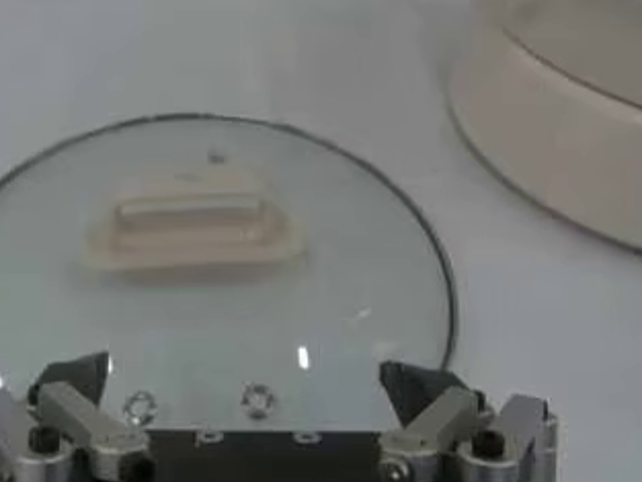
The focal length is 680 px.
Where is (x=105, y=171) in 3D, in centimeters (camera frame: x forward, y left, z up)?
(40.4, 13.4, 4.3)

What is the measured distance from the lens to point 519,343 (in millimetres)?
360

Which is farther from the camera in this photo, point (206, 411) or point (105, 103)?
point (105, 103)

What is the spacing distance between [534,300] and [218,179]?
0.588 feet

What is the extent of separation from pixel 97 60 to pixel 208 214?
229mm

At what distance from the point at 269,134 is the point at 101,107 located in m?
0.121

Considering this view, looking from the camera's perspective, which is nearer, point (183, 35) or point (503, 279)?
point (503, 279)

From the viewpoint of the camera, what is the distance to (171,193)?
33.3 cm

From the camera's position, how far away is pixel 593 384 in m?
0.350

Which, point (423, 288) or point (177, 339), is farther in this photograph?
point (423, 288)

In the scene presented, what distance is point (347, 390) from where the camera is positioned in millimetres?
323

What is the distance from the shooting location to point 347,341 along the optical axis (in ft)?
1.120

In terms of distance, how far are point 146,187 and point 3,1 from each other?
34.1 cm

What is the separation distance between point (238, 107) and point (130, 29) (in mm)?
139

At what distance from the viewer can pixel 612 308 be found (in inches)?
15.17

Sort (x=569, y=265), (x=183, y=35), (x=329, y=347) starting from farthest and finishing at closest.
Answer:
(x=183, y=35), (x=569, y=265), (x=329, y=347)

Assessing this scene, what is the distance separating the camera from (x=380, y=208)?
16.17 inches

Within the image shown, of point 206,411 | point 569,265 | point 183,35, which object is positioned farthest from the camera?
point 183,35

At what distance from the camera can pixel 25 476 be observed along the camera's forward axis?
0.134 metres

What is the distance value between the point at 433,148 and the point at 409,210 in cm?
7.4

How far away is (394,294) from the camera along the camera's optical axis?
36.6cm

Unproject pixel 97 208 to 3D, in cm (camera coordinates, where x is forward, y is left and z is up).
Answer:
(38.0, 13.1, 1.9)

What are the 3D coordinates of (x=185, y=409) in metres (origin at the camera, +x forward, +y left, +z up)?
(0.303, 0.062, -0.076)
